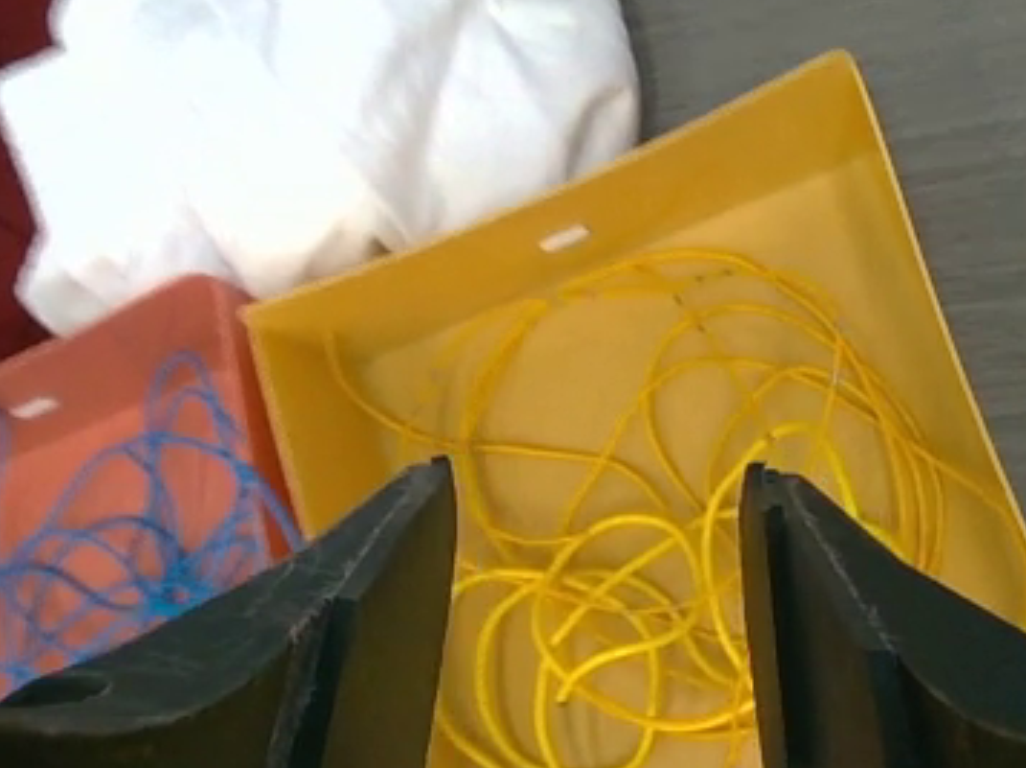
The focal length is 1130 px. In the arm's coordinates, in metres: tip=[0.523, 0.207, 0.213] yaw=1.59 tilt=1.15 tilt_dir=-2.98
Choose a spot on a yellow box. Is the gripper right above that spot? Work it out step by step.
Yellow box: pixel (783, 182)
Spot straight below the gripper: (813, 587)
Error right in the image ≈ -0.002 m
Error up in the image ≈ 0.119 m
Image right, in the arm's axes = (cos(yaw), sin(yaw)) = (cos(1.59), sin(1.59)) = (-0.019, 1.000)
Image up, in the arm's axes = (-sin(yaw), cos(yaw)) = (-1.000, -0.019)
Move = error right × image right + error up × image up = -0.002 × (-0.019, 1.000) + 0.119 × (-1.000, -0.019) = (-0.119, -0.004) m
New position = tip + move = (0.523, 0.207) + (-0.119, -0.004) = (0.404, 0.203) m
Length of the move = √((-0.119)² + (-0.004)²) = 0.119 m
Lined up (within 0.02 m)? 0.119 ≥ 0.02, so no
